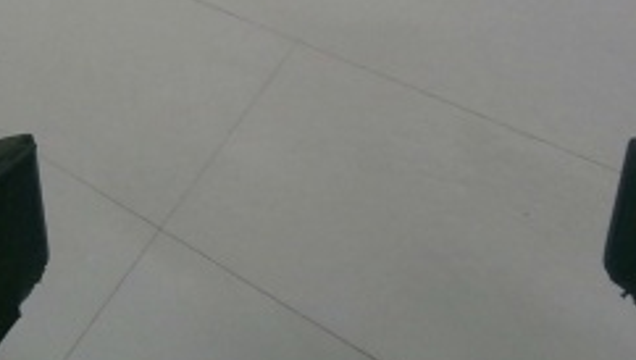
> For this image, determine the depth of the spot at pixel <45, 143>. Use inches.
8.4 in
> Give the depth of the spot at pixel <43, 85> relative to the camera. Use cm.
22.6 cm
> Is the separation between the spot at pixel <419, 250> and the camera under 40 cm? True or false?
True
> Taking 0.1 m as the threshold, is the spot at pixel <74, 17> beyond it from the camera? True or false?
True
